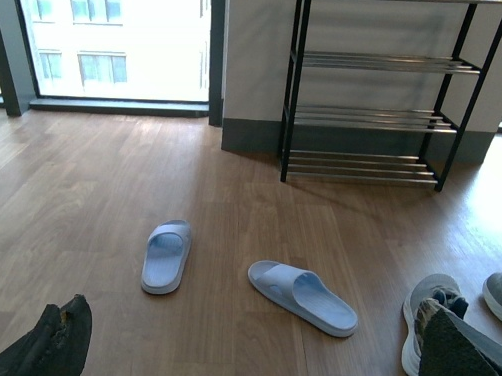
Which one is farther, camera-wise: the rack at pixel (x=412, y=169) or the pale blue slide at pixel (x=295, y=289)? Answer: The rack
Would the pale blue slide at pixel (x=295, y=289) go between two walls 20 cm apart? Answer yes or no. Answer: Yes
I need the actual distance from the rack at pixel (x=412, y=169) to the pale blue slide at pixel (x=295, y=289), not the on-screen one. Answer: Roughly 79.7 cm
